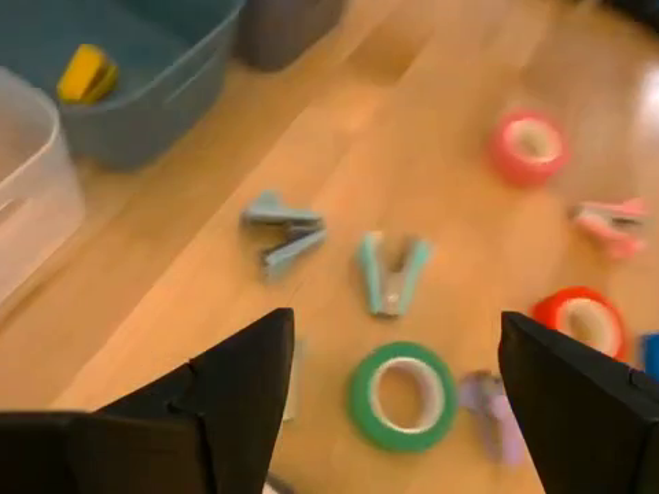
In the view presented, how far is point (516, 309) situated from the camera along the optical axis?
0.31m

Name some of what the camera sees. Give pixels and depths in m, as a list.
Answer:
- green tape [402, 395]: 0.273 m
- teal remover [391, 297]: 0.286 m

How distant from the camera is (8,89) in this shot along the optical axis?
0.22 metres

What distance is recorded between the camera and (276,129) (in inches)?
13.13

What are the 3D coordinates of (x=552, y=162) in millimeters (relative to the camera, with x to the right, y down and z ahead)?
(179, -68, 347)

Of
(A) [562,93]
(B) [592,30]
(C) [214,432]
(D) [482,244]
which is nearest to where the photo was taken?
(C) [214,432]

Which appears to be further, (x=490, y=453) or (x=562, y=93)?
(x=562, y=93)

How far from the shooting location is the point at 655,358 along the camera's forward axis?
310mm

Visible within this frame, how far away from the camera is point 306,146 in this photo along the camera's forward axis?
0.33 m

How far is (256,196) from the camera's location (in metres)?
0.31

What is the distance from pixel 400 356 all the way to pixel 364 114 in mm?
196

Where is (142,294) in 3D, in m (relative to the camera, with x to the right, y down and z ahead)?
(-0.110, 0.028, 0.267)

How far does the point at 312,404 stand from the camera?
0.856 ft

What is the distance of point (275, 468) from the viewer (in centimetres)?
24.4

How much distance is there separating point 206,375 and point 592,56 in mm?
531

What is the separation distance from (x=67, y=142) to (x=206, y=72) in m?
0.09

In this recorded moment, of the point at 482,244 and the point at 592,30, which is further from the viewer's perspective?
the point at 592,30

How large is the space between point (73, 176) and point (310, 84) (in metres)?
0.19
